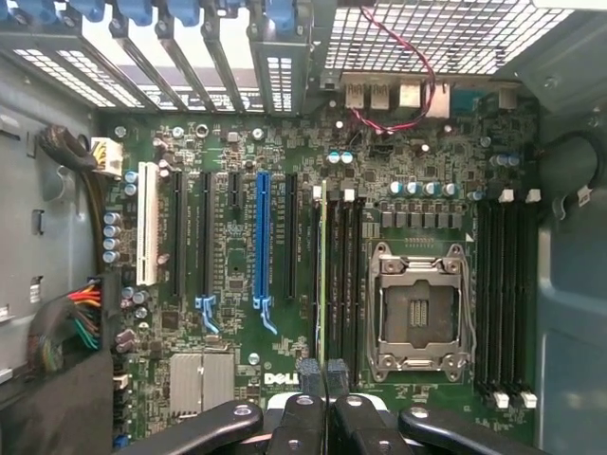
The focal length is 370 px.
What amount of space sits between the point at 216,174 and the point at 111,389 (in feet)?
0.530

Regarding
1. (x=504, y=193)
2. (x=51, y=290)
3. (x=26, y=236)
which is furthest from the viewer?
(x=504, y=193)

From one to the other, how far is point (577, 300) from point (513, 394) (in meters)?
0.080

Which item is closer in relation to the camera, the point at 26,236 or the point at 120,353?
the point at 26,236

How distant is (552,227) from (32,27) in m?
0.331

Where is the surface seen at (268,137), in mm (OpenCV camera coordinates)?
(-25, -69, 275)

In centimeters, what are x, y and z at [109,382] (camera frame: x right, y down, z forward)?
(-12.7, 9.9, 24.2)

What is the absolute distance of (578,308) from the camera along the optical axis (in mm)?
242

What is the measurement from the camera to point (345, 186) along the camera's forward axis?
10.80 inches

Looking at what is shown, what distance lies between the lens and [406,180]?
27.7cm

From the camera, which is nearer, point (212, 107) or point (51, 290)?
point (51, 290)

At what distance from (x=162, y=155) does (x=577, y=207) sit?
0.289m

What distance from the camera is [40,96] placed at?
0.210 m

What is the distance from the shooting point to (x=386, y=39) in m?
0.199

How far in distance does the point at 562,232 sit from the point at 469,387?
131mm

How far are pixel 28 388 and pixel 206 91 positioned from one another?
0.186 m

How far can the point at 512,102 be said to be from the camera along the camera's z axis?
255 millimetres

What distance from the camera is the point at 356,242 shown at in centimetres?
27.3

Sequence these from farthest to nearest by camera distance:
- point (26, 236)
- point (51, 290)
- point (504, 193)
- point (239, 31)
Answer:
point (504, 193), point (51, 290), point (26, 236), point (239, 31)

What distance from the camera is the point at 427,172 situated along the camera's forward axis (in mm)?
277

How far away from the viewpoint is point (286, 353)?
27.4cm

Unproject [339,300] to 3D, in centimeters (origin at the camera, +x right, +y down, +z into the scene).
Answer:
(2.6, 5.0, 27.2)
